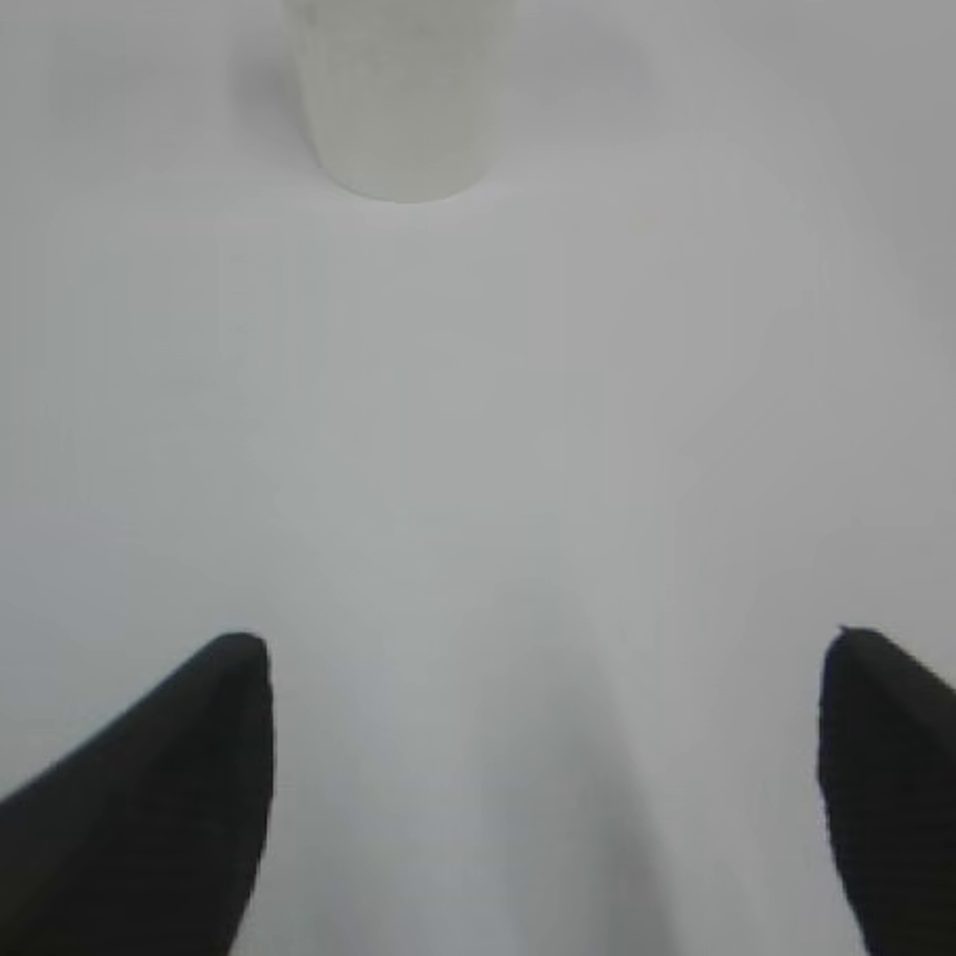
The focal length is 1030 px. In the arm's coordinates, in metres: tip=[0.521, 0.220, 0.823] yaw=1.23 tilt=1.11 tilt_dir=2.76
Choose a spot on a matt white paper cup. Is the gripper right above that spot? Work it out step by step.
Matt white paper cup: at (400, 45)
Where the gripper would land: (513, 898)
Error right in the image: about -0.033 m
Error up in the image: about 0.180 m
Image right, in the arm's axes = (cos(yaw), sin(yaw)) = (cos(1.23), sin(1.23)) = (0.334, 0.942)
Image up, in the arm's axes = (-sin(yaw), cos(yaw)) = (-0.942, 0.334)
Move = error right * image right + error up * image up = -0.033 * (0.334, 0.942) + 0.180 * (-0.942, 0.334) = (-0.181, 0.029) m
Target = tip + move = (0.521, 0.220) + (-0.181, 0.029) = (0.340, 0.249) m
Length of the move = sqrt((-0.181)^2 + 0.029^2) = 0.183 m
Lined up (within 0.02 m)? 0.183 >= 0.02, so no
